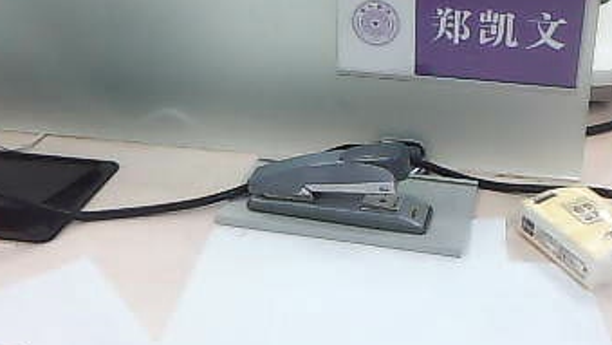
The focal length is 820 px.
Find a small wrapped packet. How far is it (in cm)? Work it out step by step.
Location: (589, 237)
Opposite edges: (562, 267), (611, 205)
Size in pixels = √((611 - 562)² + (267 - 205)²) = 79 px
Actual size ≈ 5.5 cm
Distance from the camera = focal length × actual size / size in pixels = 820 × 5.5 / 79 = 57.1 cm
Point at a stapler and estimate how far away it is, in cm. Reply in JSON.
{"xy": [342, 188], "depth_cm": 58.3}
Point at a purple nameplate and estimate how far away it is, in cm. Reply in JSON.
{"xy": [464, 26], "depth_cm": 59.4}
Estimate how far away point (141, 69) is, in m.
0.682
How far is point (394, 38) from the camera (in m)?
0.611
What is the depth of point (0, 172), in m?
0.660
